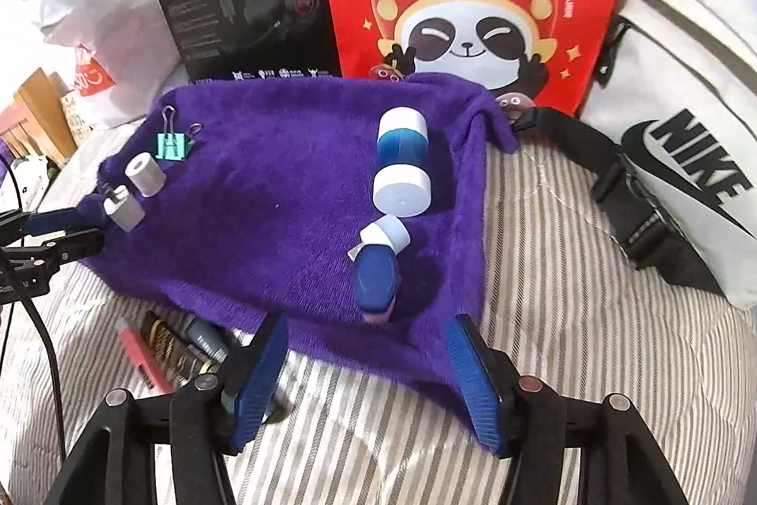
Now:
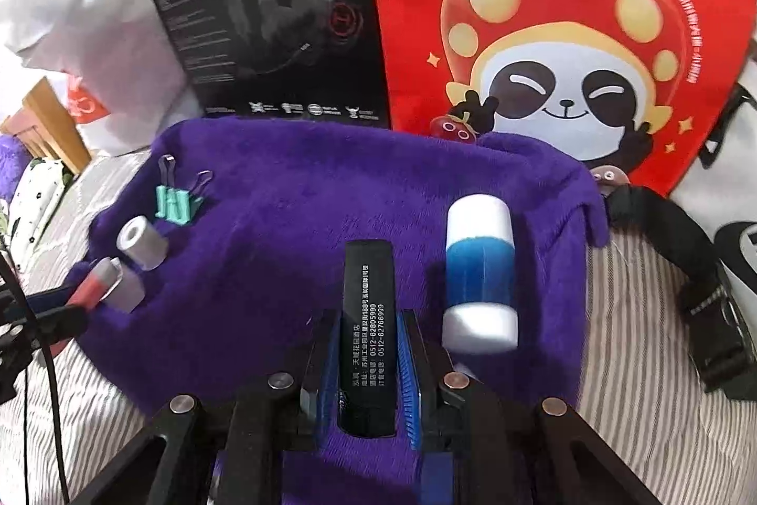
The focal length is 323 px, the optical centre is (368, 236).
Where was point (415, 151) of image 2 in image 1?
[356, 90]
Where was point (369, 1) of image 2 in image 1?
out of view
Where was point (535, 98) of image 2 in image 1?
[442, 44]
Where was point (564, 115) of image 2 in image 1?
[467, 54]
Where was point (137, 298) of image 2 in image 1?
[139, 217]
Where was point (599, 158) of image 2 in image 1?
[503, 87]
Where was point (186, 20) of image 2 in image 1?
[184, 7]
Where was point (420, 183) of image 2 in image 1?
[362, 114]
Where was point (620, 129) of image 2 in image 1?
[516, 62]
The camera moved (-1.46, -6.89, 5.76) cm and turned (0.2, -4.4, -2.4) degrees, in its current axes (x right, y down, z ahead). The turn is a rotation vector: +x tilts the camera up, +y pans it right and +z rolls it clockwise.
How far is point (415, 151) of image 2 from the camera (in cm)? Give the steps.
Match in image 1: (356, 90)
Lens distortion: too large to triangulate
Estimated depth ≈ 19.1 cm
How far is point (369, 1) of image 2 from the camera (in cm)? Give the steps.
Match in image 1: out of view, so can't triangulate
Estimated depth ≈ 16.1 cm
